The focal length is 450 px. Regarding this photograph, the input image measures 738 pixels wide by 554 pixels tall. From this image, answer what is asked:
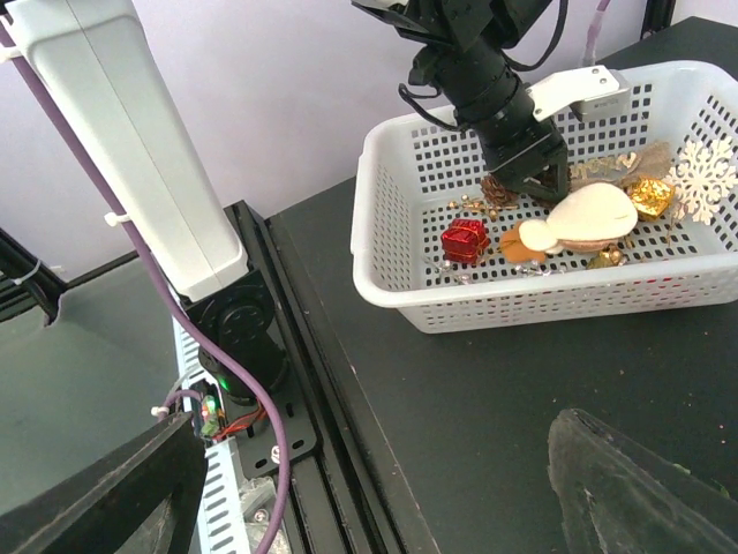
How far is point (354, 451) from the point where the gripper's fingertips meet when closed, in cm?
31.0

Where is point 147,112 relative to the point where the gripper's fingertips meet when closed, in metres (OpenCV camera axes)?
(-0.128, -0.129, 0.163)

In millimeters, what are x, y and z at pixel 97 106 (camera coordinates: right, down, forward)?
(-144, -93, 241)

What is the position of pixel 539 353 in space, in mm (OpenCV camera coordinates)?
(153, 66, 395)

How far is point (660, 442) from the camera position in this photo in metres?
0.33

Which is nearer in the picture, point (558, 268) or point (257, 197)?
point (558, 268)

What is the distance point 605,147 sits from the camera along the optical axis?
1.573 ft

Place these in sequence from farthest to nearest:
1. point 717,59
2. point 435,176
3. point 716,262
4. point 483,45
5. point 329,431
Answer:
point 717,59 → point 435,176 → point 329,431 → point 483,45 → point 716,262

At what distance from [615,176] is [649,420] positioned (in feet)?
0.86

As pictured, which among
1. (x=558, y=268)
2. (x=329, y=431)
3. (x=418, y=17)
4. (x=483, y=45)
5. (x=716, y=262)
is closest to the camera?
(x=716, y=262)

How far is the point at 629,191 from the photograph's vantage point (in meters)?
0.46

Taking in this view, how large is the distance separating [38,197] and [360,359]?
0.47 m

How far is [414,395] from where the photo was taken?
0.40 metres

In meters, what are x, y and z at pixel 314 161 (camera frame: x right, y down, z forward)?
(-0.074, -0.172, 0.663)

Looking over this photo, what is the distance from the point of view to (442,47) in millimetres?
353

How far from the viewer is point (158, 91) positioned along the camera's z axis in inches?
10.12

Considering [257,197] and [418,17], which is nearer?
[418,17]

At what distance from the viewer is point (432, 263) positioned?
0.49 m

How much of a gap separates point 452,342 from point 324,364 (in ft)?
0.42

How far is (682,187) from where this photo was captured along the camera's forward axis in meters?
0.44

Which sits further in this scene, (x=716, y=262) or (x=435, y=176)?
(x=435, y=176)

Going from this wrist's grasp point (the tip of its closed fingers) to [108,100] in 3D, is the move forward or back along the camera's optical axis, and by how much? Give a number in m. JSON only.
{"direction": "forward", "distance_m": 0.148}

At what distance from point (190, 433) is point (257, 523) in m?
0.32

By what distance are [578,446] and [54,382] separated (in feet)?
2.00

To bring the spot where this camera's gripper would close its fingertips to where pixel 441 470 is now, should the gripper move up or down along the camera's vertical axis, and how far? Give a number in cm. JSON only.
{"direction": "down", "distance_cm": 11.7}

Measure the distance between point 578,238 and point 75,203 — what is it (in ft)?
2.00

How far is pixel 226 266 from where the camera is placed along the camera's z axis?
0.33 metres
